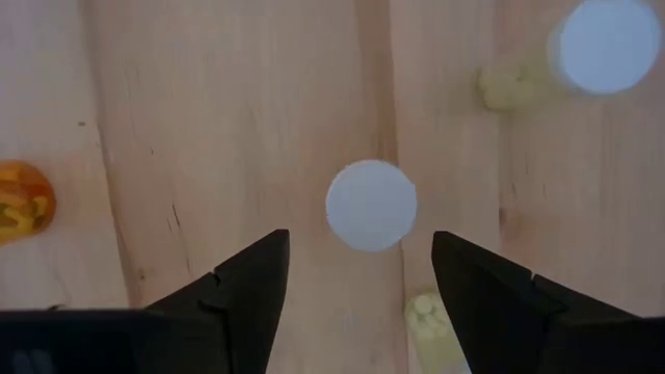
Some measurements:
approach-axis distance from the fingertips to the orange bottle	5 cm
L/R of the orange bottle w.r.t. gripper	left
